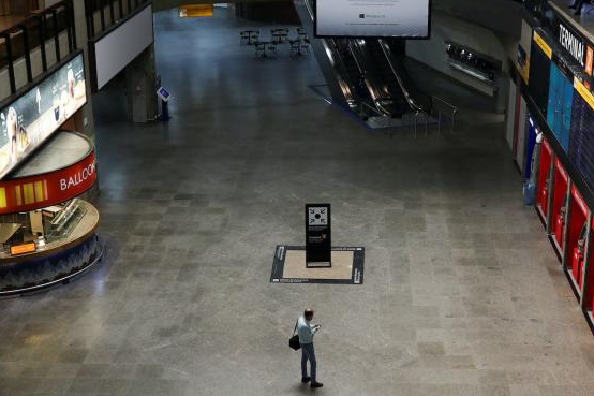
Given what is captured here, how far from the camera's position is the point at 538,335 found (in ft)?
47.5

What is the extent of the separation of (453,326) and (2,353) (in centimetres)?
722

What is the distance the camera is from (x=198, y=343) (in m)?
14.5

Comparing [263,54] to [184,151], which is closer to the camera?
[184,151]

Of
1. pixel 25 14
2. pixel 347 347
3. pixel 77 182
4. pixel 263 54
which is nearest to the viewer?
pixel 347 347

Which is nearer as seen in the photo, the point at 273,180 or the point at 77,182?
the point at 77,182

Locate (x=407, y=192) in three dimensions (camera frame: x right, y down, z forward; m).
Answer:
(2.61, -0.13, 20.95)

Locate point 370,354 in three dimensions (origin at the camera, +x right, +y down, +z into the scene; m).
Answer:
(1.16, 2.45, 14.07)

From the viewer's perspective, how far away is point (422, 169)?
886 inches

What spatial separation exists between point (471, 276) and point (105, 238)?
755 cm

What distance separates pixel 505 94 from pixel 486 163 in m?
5.17

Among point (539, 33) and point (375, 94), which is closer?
point (539, 33)

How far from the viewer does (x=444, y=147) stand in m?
24.2

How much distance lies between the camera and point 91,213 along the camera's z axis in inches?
720

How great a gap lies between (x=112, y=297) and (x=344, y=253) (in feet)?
14.9

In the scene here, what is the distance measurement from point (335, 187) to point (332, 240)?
3.19m

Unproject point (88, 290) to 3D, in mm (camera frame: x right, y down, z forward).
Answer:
(-3770, 1669, 16565)

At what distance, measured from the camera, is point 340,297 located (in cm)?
1599

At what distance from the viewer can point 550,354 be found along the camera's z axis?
1390 centimetres

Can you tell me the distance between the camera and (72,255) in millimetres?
17016

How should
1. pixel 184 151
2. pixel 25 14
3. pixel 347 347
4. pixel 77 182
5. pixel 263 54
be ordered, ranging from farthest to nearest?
pixel 263 54 > pixel 184 151 > pixel 25 14 > pixel 77 182 > pixel 347 347

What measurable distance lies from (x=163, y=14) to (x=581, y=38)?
33752 millimetres

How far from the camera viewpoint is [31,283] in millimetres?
16656
